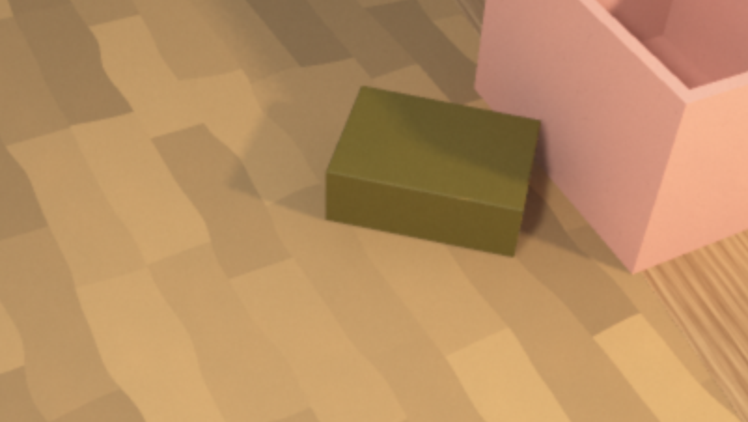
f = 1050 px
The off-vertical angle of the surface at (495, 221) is 0 deg.
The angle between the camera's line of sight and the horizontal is 45 deg.
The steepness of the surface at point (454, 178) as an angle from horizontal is 0 deg.
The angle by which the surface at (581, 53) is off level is 90 deg.
